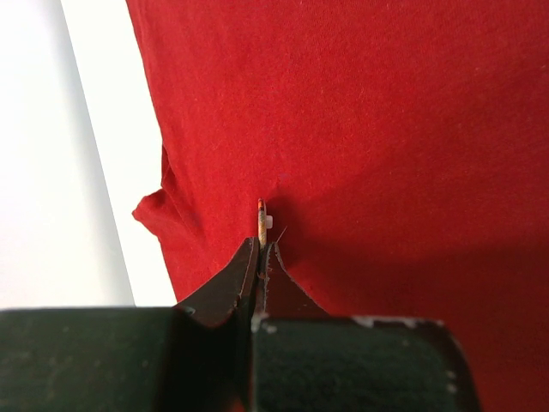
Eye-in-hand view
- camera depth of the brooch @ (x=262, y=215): 154mm
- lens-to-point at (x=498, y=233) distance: 90mm
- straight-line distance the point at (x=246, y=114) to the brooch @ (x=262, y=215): 56mm
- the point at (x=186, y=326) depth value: 39mm
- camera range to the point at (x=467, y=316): 100mm
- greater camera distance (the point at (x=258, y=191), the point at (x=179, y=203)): The point at (x=179, y=203)
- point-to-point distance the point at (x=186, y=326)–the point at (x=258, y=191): 138mm
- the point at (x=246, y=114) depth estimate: 173mm
